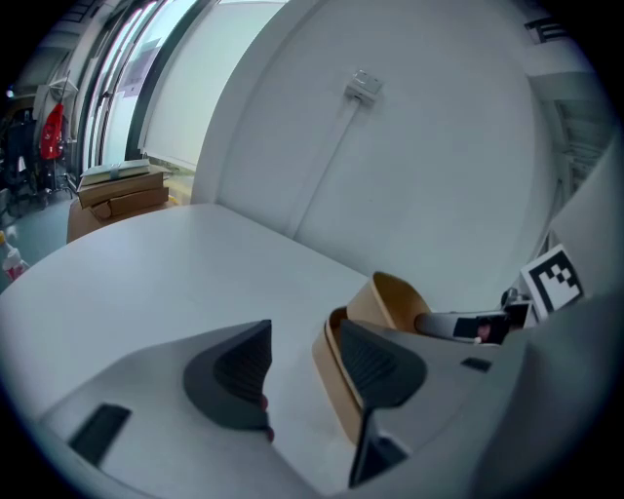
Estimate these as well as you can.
1. Estimate the distance from the camera to the point at <406, 245>. A rough figure will do. Tell me briefly.
48 cm or so.
2. Is distance camera to the point at <255, 174> smaller than 50 cm? (yes/no)
Yes.
3. Does the white wall at <410, 155> fall at a range of less than 81 cm from the camera? (yes/no)
Yes.
4. distance from the point at <255, 174> to the white wall at <410, 155>? A rough figure will do. Tell me briefly.
roughly 47 cm
5. Given the point at <400, 144> and the point at <213, 239>, return the one closer to the camera. Answer in a sentence.
The point at <213, 239> is nearer.
6. From the camera, how far is the point at <206, 322>? A rough figure will do. Tell me briefly.
15 cm or so.
